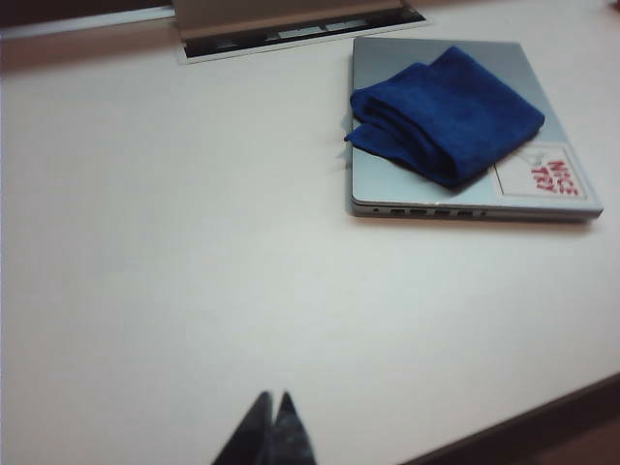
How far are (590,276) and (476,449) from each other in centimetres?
17.4

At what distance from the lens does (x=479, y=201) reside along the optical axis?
15.77 inches

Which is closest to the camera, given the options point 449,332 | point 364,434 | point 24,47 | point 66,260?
point 364,434

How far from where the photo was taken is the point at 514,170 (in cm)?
42.8

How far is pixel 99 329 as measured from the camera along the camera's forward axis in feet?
1.115

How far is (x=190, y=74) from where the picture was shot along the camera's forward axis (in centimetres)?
58.4

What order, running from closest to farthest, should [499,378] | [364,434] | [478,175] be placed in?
1. [364,434]
2. [499,378]
3. [478,175]

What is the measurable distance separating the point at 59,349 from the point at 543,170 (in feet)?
1.470

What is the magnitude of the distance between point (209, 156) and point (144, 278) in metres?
0.162

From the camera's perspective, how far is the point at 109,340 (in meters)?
0.334

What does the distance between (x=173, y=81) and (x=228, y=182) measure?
21.3 centimetres

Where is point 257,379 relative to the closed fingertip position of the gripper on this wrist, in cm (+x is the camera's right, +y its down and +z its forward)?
(-3.4, 6.6, 21.8)

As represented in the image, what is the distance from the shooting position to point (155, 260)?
383 mm

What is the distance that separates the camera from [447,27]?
67.7 cm

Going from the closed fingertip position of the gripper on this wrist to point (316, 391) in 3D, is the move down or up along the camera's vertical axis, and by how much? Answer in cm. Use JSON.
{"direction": "down", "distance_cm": 7.2}

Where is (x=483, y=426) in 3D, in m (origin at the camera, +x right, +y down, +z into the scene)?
(0.109, 0.127, 0.290)

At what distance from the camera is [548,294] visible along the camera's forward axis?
0.357m

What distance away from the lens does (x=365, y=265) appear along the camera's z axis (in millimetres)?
377

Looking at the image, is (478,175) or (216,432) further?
(478,175)

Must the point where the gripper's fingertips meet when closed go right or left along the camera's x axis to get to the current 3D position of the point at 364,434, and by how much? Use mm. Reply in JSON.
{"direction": "right", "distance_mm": 40}

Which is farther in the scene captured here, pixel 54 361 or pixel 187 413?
pixel 54 361

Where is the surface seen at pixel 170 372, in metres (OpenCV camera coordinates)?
(-0.106, 0.100, 0.317)

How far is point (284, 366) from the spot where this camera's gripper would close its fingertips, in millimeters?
232

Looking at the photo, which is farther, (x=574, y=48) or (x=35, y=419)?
(x=574, y=48)

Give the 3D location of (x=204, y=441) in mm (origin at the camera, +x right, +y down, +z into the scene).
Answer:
(-74, 135, 287)

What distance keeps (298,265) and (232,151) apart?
17.3 cm

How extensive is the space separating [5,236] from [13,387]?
15.5 cm
